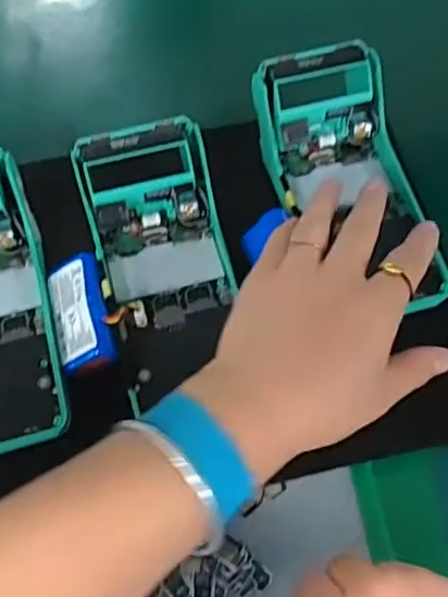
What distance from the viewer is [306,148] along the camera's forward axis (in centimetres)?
41.5

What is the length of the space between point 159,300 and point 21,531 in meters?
0.175

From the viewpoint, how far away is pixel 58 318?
359mm

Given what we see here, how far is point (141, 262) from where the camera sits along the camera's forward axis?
15.18 inches

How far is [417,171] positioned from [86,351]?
70.4cm

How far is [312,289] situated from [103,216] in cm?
13.7

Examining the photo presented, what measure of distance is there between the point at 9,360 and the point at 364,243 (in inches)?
8.12

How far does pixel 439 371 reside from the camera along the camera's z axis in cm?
32.6

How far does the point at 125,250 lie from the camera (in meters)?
0.389

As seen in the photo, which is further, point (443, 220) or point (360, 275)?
point (443, 220)

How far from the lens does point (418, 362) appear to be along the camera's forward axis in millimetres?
328

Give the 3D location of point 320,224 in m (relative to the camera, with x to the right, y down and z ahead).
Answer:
(0.051, -0.039, 0.334)

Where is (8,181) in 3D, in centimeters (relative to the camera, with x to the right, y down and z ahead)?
(-12.7, -6.9, 36.6)

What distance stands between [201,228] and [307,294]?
0.118 meters

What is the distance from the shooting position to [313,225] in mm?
333

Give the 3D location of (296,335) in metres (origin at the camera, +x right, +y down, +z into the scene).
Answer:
(0.033, 0.017, 0.288)

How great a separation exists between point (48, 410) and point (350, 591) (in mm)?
178

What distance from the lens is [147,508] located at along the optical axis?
241 mm

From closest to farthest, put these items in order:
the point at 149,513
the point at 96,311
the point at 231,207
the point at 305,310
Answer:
the point at 149,513 → the point at 305,310 → the point at 96,311 → the point at 231,207

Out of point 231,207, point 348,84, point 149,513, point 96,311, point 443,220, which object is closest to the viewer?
point 149,513

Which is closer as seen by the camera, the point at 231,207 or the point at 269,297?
the point at 269,297

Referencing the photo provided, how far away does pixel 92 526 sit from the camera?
0.230 m
